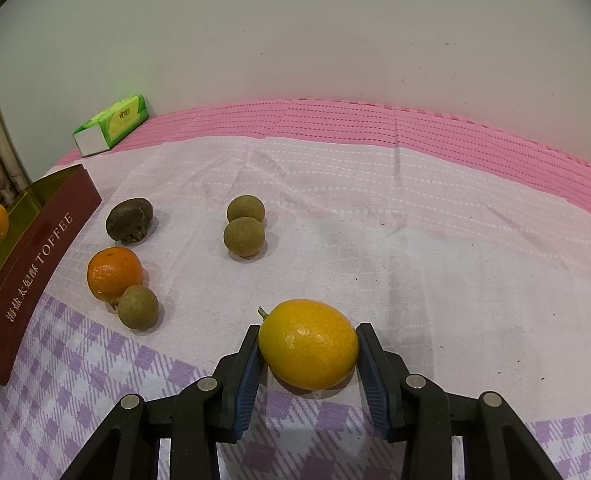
Depth-wise, of point (302, 381) and point (399, 99), the nearer is point (302, 381).
Seen from the camera, point (186, 395) lies at a depth of 6.7 cm.
Between point (341, 287) and point (280, 333), the lens is nearest to point (280, 333).
From the lens, point (315, 74) is about 35.0 cm away.
The image puts point (312, 274) at a depth of 15.1 cm.
In the real scene, point (312, 274) and point (186, 395) are separated by 9.9 cm, point to point.
